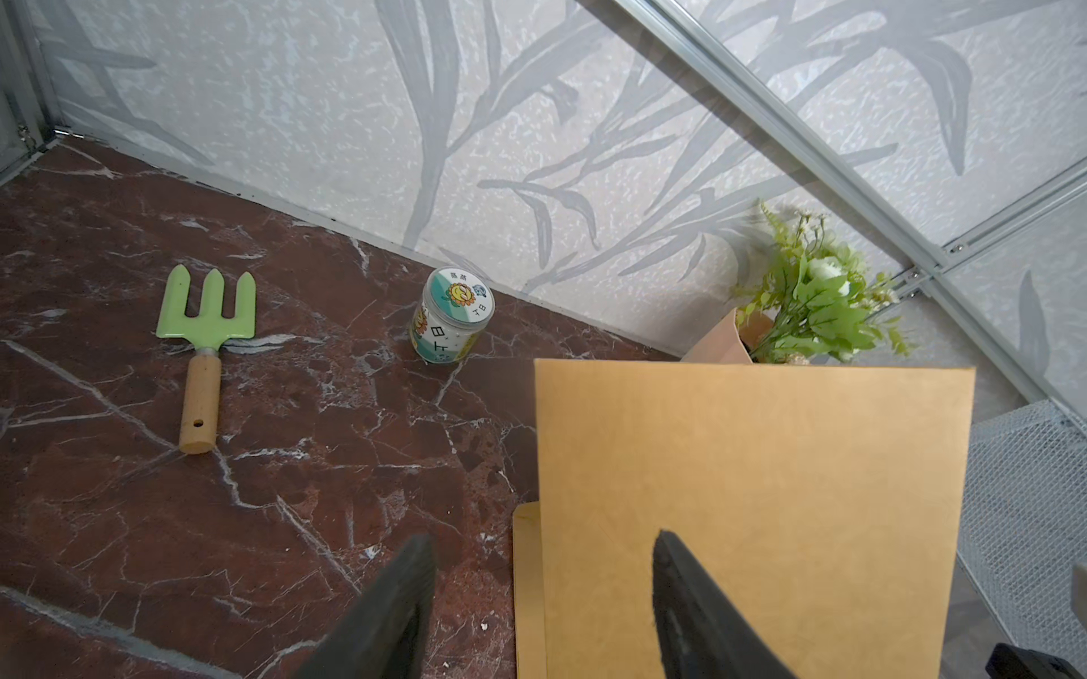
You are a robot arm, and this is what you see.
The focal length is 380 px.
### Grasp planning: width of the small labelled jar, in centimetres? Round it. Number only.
8

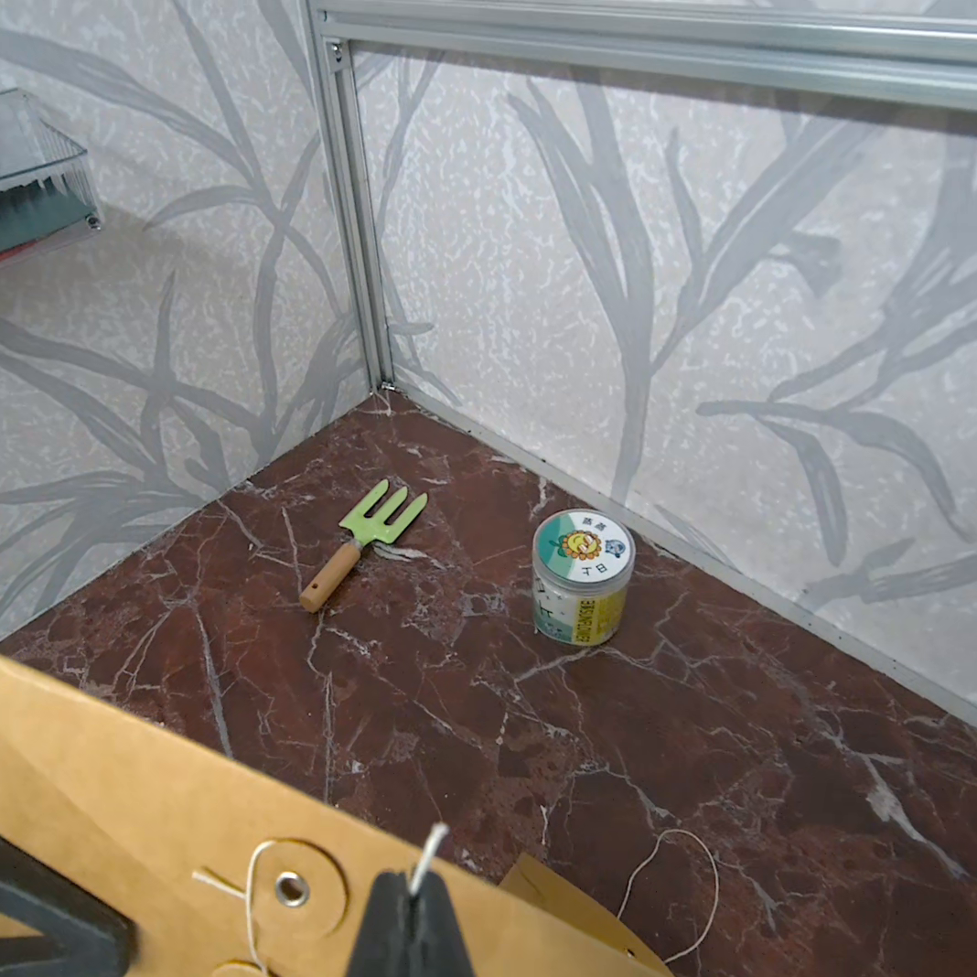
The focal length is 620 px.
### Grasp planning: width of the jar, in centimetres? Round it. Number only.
8

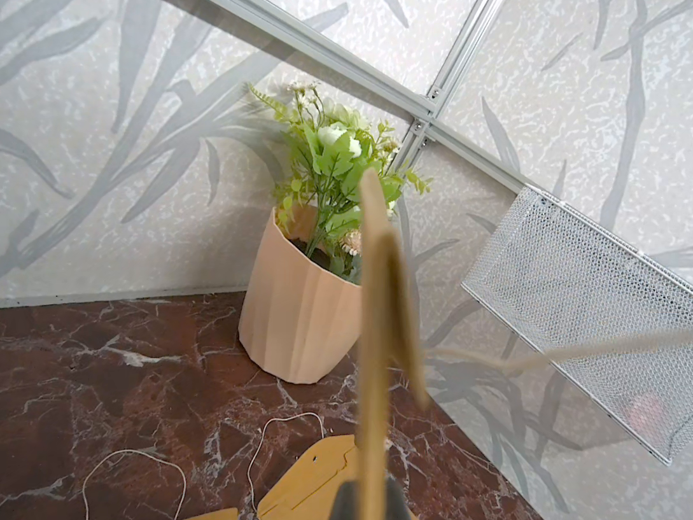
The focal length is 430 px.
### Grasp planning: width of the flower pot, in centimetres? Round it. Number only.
16

